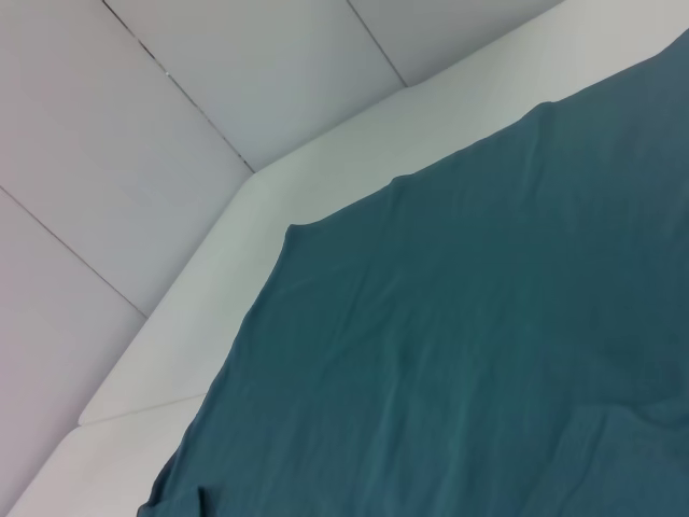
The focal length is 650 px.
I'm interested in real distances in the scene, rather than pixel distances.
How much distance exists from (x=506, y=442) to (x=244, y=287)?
21.89 inches

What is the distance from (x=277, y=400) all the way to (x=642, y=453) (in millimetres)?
348

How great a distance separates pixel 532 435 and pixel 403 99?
742 mm

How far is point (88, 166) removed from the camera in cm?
107.2

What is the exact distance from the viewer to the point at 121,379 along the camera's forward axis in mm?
940

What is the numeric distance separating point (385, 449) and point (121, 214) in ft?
2.59

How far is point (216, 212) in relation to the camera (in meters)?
1.24

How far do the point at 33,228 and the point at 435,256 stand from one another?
672 millimetres

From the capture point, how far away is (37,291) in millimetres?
967

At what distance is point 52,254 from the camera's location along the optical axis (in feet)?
3.26

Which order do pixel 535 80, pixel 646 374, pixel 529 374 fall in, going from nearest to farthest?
pixel 646 374, pixel 529 374, pixel 535 80

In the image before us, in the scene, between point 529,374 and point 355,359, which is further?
point 355,359

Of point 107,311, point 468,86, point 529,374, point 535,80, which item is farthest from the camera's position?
point 107,311

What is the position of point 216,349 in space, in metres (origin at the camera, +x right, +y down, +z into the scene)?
(-0.163, 0.108, 0.795)

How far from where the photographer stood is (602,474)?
0.33 m

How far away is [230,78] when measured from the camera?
1.18 metres

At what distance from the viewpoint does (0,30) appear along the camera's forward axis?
101.2 centimetres

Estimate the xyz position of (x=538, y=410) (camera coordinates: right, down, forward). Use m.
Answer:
(0.111, 0.089, 0.389)

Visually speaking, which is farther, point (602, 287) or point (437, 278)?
point (437, 278)

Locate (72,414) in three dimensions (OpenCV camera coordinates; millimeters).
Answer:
(-408, 225, 966)

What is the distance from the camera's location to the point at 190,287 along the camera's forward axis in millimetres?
1049

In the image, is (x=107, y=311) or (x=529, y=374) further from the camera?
(x=107, y=311)

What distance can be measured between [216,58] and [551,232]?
2.739 feet
